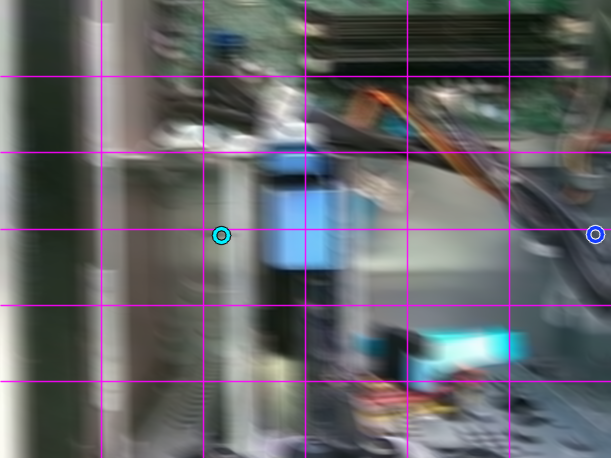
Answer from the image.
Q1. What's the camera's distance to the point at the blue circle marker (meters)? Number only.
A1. 0.245

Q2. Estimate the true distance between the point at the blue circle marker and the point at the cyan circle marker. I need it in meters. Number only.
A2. 0.203

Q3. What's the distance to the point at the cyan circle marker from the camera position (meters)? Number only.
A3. 0.331

